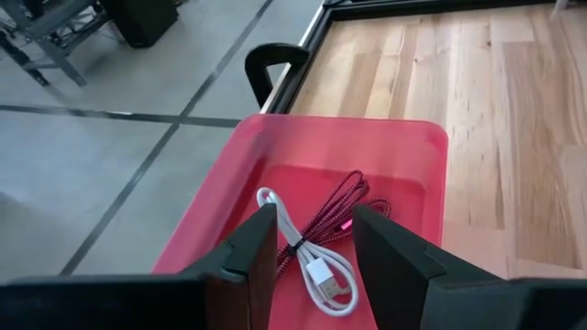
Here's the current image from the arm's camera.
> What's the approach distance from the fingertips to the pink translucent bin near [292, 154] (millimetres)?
204 millimeters.
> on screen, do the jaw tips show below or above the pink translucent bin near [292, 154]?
Below.
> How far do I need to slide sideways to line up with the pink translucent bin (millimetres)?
15 millimeters left.
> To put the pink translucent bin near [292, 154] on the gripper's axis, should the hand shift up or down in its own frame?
Down.
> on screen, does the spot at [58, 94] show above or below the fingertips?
Above.
